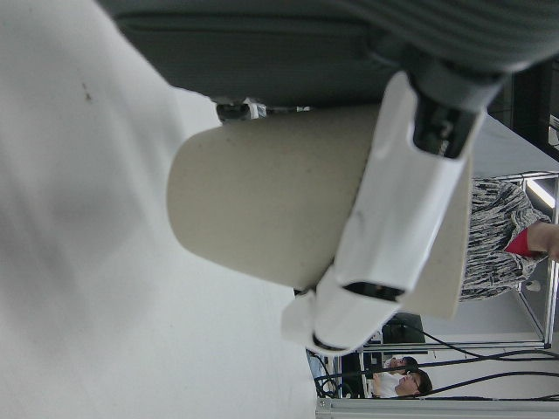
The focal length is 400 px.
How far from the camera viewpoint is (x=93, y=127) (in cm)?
21.3

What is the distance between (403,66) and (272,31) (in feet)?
0.087

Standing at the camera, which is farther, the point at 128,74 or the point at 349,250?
the point at 128,74

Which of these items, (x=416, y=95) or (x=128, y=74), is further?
(x=128, y=74)

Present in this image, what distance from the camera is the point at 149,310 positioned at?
0.809ft

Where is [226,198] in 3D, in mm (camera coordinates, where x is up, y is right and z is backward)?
(3, -17, -127)

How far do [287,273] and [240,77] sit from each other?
60 millimetres

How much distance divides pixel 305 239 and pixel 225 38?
0.192 feet

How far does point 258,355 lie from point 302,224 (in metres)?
0.354

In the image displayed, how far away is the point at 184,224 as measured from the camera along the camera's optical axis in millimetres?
139

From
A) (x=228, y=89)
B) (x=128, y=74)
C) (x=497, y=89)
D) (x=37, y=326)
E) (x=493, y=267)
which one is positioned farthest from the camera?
(x=493, y=267)

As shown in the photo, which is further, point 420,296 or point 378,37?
point 420,296

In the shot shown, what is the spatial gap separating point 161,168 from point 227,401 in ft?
0.676

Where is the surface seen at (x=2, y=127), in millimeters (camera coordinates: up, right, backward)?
(32, -111, -161)

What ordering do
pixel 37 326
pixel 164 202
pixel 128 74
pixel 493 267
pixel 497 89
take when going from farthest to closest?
pixel 493 267, pixel 164 202, pixel 128 74, pixel 37 326, pixel 497 89

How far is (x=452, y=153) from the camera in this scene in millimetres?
78

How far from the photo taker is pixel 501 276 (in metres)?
1.502

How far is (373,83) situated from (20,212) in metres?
0.150

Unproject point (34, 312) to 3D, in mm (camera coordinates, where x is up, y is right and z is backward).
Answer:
(-44, -102, -167)

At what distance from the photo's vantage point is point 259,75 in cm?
9.5

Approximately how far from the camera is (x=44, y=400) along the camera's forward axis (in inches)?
6.59

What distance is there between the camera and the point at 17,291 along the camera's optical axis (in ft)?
0.527

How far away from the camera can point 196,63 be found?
92 mm
